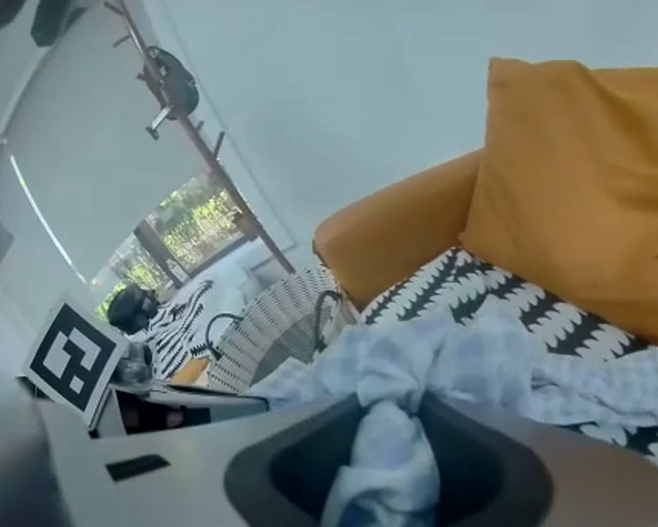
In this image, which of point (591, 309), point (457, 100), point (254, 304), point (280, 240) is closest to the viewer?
point (591, 309)

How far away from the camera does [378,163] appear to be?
1124 mm

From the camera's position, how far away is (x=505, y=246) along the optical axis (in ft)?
0.91

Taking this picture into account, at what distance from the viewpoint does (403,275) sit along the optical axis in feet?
1.46

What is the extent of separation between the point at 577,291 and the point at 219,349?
727 mm

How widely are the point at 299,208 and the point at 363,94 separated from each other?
2.121ft

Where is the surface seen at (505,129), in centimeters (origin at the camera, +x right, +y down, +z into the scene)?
(24.9, -21.1, 25.9)

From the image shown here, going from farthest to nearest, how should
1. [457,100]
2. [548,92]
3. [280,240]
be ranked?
[280,240]
[457,100]
[548,92]

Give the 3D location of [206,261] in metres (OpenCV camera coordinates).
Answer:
(-0.895, -0.019, 1.692)

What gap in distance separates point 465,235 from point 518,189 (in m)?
0.14

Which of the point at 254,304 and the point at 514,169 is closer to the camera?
the point at 514,169

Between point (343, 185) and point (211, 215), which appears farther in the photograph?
point (211, 215)

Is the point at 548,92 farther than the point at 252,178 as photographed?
No

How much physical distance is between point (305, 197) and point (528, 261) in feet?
3.65

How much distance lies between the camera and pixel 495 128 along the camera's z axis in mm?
278

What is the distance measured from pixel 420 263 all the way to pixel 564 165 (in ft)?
0.98

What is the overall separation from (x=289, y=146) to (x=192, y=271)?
117.7cm

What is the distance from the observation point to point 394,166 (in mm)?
1125

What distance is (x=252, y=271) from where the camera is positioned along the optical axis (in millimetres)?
1428

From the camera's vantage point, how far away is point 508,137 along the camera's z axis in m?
0.26

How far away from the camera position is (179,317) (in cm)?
118.1

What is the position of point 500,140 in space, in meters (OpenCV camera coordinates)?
(0.249, -0.199, 0.273)

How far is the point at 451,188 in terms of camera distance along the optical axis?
37.3cm
